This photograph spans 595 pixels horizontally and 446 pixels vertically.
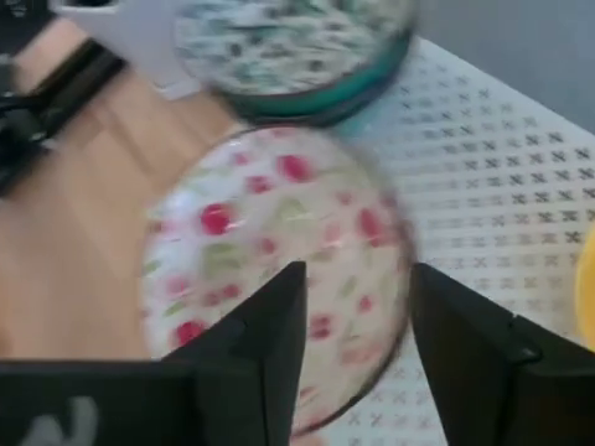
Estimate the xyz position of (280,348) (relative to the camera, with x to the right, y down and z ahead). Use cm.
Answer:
(-0.3, 2.4, 7.6)

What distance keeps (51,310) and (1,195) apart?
0.21 meters

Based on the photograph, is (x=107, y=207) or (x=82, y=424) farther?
(x=107, y=207)

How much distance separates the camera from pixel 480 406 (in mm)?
68

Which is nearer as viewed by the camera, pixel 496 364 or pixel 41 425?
pixel 41 425

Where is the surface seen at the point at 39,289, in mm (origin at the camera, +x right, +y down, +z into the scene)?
(-309, 80, 494)

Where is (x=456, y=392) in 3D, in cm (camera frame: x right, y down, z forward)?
(3.1, 3.3, 7.7)

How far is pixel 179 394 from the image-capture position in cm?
3.6

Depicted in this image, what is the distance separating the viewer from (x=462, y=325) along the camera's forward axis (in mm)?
74

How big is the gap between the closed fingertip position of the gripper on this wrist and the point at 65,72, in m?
0.65

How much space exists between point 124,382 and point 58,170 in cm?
60.9

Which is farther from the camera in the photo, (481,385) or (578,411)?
(481,385)

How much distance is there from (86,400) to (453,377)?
0.223 feet

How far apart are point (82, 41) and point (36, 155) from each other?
19.2 cm

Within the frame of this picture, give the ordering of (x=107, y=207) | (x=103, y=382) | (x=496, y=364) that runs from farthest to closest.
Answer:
(x=107, y=207)
(x=496, y=364)
(x=103, y=382)

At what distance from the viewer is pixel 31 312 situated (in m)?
0.48

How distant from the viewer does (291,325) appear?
0.09m

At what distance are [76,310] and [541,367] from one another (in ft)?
1.65

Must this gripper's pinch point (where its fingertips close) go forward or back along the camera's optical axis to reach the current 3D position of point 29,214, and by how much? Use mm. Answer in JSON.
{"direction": "forward", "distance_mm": 435}

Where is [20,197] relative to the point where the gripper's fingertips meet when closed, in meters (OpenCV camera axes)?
(-0.389, -0.053, 0.449)

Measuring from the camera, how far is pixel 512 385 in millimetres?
59

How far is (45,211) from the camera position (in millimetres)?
537

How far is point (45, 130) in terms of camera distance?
22.38 inches

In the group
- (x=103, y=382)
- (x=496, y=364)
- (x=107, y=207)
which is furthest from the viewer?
(x=107, y=207)

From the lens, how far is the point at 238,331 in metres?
0.07
